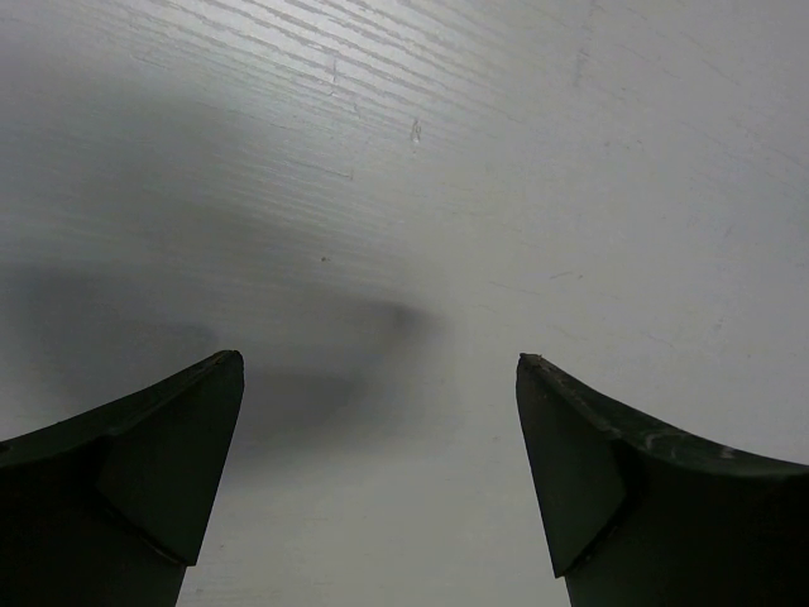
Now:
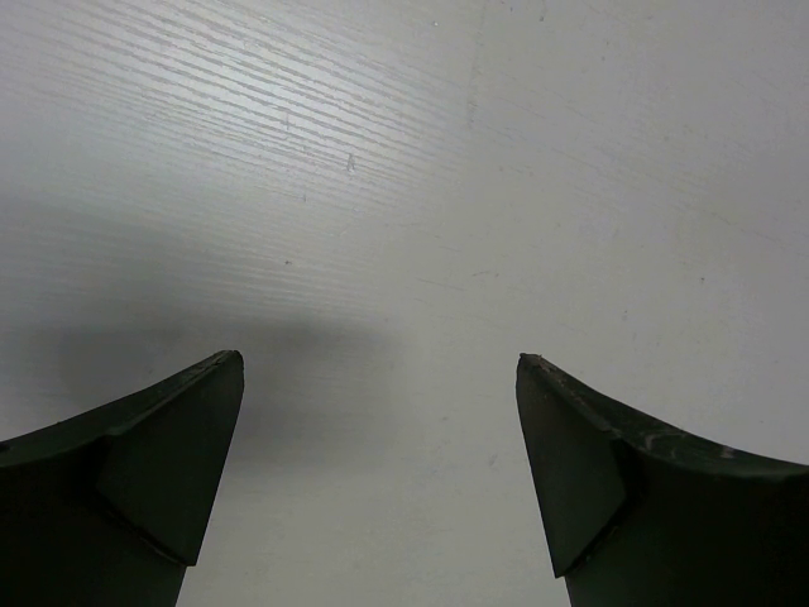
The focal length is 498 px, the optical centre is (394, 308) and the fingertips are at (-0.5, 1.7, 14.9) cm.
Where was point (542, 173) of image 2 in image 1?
[657, 151]
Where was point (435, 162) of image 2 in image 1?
[524, 132]
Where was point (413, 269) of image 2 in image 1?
[481, 270]
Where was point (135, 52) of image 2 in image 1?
out of view
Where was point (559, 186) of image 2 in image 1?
[674, 168]
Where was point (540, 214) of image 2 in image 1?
[645, 203]
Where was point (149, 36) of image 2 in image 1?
out of view
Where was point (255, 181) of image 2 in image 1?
[288, 151]
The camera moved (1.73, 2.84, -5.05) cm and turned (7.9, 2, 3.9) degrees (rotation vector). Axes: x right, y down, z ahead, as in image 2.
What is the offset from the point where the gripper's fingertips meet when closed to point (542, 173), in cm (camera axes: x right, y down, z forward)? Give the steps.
In image 1: (657, 151)
Lens distortion: small
With the camera's turn undone = (657, 151) rotated by (-7.9, -2, -3.9) degrees = (618, 210)
Shift in x = 618 - 542 = 76 px
Pixels from centre = 618 - 394 = 224 px
Depth = (focal length × move right - pixels from centre × move ahead) / shift = (498 × 1.73 - 224 × (-5.05)) / 76 = (861.54 - (-1131.2)) / 76 = 1992.74 / 76 = 26.2 cm
Right of the camera = (x - centre x) × depth / focal length = (542 - 394) × 26.2 / 498 = 7.8 cm
Down from the camera = (y - centre y) × depth / focal length = (173 - 308) × 26.2 / 498 = -7.1 cm
Offset = (right, down, depth) - fingertips = (7.8, -7.1, 26.2) - (-0.5, 1.7, 14.9) = (8.3, -8.8, 11.3) cm
Is that point where the fingertips would close? no
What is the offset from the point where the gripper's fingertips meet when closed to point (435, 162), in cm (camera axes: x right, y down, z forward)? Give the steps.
In image 1: (524, 132)
Lens distortion: small
With the camera's turn undone = (524, 132) rotated by (-7.9, -2, -3.9) degrees = (492, 200)
Shift in x = 492 - 435 = 57 px
Pixels from centre = 492 - 394 = 98 px
Depth = (focal length × move right - pixels from centre × move ahead) / shift = (498 × 1.73 - 98 × (-5.05)) / 57 = (861.54 - (-494.9)) / 57 = 1356.44 / 57 = 23.8 cm
Right of the camera = (x - centre x) × depth / focal length = (435 - 394) × 23.8 / 498 = 2.0 cm
Down from the camera = (y - centre y) × depth / focal length = (162 - 308) × 23.8 / 498 = -7.0 cm
Offset = (right, down, depth) - fingertips = (2.0, -7.0, 23.8) - (-0.5, 1.7, 14.9) = (2.5, -8.7, 8.9) cm
Is that point where the fingertips would close? no
